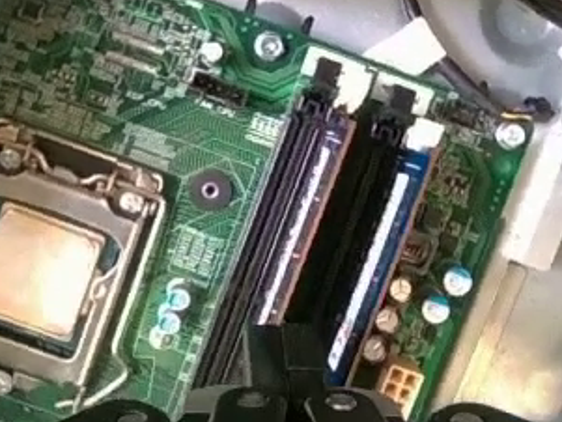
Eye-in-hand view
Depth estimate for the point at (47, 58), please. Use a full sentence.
The point at (47, 58) is at a depth of 19.8 centimetres.
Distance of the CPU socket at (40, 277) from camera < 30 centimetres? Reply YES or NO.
YES
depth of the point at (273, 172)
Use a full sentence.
The estimated depth of the point at (273, 172) from the camera is 20.3 centimetres.
